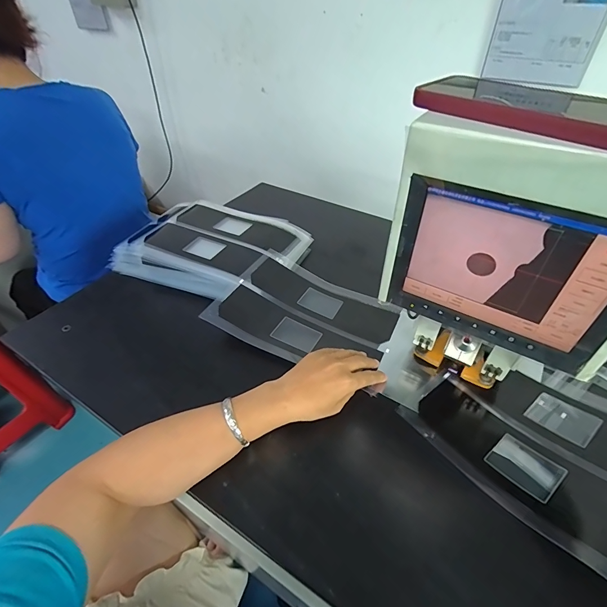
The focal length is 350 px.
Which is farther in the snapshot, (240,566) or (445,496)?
(240,566)

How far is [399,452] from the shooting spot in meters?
0.441

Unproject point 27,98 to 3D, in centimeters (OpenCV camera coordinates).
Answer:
(-54.4, -40.5, 69.2)

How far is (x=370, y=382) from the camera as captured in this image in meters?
0.459

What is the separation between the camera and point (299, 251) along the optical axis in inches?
27.40

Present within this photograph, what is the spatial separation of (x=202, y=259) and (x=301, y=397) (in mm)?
343

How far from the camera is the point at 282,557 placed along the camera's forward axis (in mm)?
353

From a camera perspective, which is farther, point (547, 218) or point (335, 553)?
point (335, 553)

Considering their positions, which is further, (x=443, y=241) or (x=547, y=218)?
(x=443, y=241)

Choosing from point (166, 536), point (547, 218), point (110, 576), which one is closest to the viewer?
point (547, 218)

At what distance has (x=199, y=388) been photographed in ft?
1.660

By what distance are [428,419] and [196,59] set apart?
1.463 m

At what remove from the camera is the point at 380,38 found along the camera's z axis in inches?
38.35

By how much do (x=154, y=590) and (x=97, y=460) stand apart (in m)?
0.180

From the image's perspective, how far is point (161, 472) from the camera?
1.198ft

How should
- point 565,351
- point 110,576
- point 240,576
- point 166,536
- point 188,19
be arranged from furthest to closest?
point 188,19
point 240,576
point 166,536
point 110,576
point 565,351

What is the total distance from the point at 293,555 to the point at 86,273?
0.808 m

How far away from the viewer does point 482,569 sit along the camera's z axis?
349 mm

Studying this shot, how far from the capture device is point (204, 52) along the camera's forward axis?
4.285ft

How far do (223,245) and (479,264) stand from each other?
1.533 feet

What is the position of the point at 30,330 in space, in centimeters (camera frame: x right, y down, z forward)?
(-43.1, 4.2, 55.3)

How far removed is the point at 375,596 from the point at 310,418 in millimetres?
177

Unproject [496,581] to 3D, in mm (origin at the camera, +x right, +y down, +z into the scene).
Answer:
(187, 269, 340)
